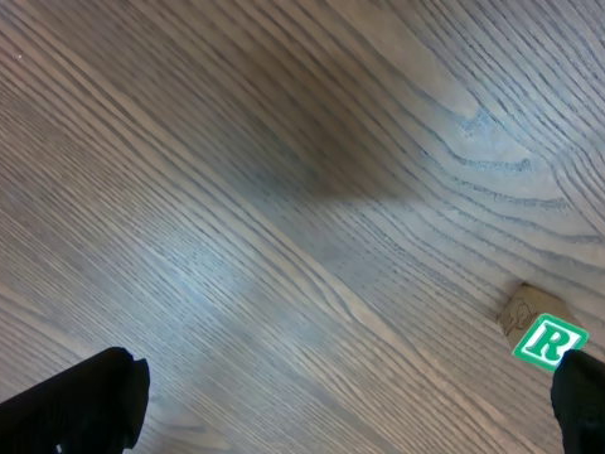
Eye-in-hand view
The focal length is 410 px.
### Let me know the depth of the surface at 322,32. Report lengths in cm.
Approximately 20.0 cm

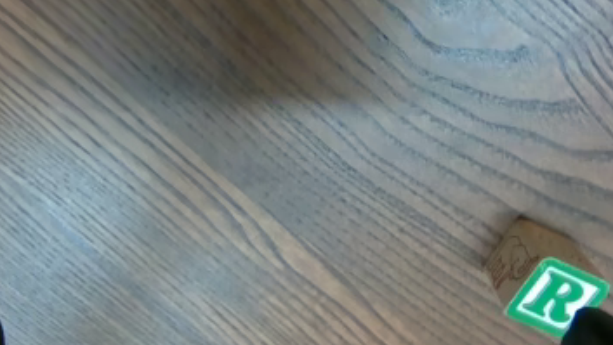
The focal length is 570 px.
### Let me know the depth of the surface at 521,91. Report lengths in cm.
Approximately 22.6 cm

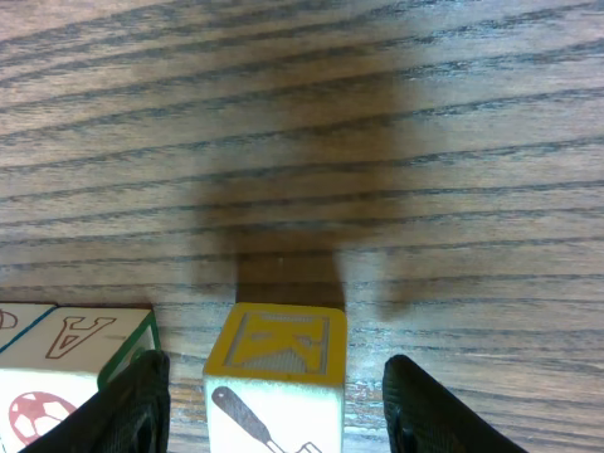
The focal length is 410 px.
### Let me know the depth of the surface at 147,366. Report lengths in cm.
Approximately 7.9 cm

